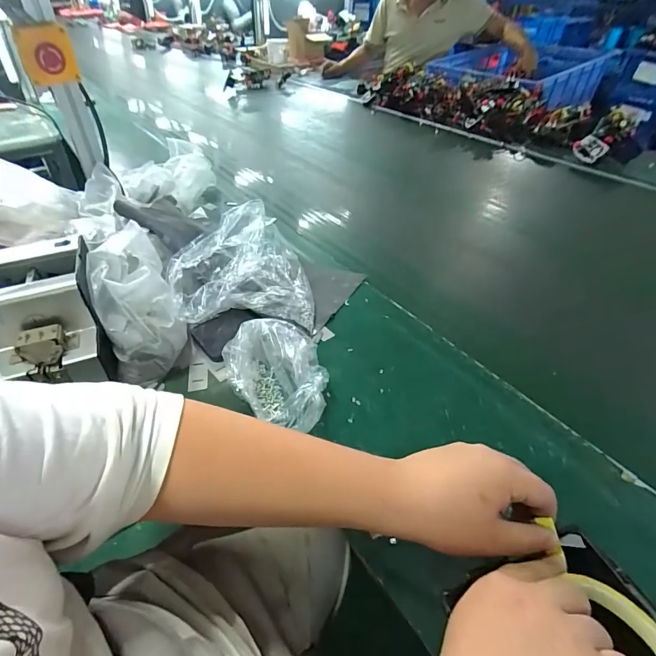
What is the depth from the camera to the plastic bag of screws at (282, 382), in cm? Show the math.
Edge pixels: (275, 318), (275, 424)
Real size across the line of sight ≈ 13.3 cm
Size in the image = 424 - 318 = 106 px
Focal length ≈ 400 px
Distance = focal length * real size / size in the image = 400 * 13.3 / 106 = 50.2 cm
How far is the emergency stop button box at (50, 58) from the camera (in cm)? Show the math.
Edge pixels: (12, 27), (79, 80)
Real size across the line of sight ≈ 12.5 cm
Size in the image = sqrt((79 - 12)^2 + (80 - 27)^2) = 85 px
Distance = focal length * real size / size in the image = 400 * 12.5 / 85 = 58.8 cm
